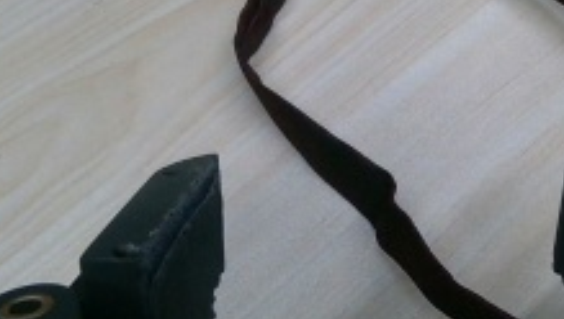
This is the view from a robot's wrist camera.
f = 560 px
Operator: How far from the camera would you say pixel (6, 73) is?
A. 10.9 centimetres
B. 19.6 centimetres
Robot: B
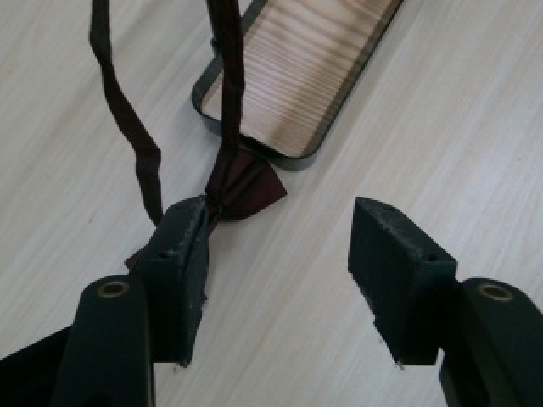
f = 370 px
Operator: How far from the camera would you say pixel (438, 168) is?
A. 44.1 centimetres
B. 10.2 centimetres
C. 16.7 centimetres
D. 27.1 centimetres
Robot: D
